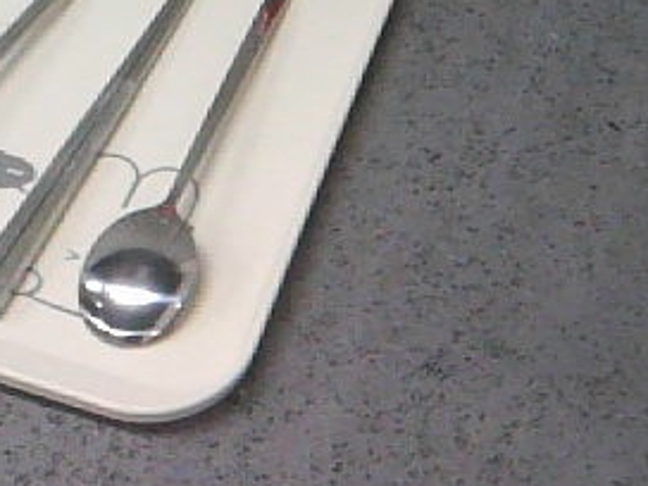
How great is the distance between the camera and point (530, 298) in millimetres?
390

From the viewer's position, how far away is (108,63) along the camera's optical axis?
44.1 cm

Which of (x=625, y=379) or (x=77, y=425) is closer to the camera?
(x=77, y=425)

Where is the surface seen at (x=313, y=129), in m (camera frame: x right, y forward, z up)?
(-0.004, 0.428, 0.041)

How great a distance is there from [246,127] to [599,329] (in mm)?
141

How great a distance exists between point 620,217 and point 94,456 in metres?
0.199

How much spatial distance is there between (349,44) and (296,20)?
0.95 inches

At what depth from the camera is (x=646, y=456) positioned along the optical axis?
0.356 meters

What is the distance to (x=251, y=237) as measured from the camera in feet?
1.289

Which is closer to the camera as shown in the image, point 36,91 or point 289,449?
point 289,449

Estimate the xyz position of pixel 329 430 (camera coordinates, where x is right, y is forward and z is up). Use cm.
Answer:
(0.2, 35.0, -5.6)

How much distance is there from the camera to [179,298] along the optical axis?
36.7 centimetres

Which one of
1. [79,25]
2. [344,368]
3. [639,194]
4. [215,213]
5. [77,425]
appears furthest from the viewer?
[79,25]

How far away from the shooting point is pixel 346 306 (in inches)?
14.97

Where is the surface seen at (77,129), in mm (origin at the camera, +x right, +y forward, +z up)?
(-87, 411, 40)

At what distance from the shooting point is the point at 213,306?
0.372 m

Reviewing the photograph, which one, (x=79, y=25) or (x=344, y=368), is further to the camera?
(x=79, y=25)

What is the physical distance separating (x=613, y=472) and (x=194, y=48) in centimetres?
21.9

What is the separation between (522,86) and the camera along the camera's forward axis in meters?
0.456

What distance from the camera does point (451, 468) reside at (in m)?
0.346

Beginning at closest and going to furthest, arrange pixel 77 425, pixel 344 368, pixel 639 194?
pixel 77 425 → pixel 344 368 → pixel 639 194

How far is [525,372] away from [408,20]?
0.552 ft

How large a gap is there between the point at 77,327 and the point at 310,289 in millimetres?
77
